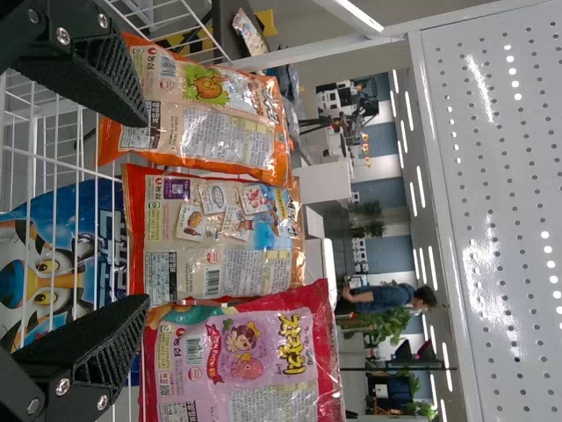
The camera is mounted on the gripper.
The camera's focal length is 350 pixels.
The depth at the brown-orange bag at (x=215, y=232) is 398 mm.
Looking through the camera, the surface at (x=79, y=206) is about 443 mm away.
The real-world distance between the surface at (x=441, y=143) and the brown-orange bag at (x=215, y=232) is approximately 288 mm.
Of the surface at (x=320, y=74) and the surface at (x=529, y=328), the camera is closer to the surface at (x=529, y=328).
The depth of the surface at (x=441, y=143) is 413 mm.
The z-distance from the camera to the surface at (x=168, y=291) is 379 mm.
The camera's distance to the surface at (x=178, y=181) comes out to 400 mm.
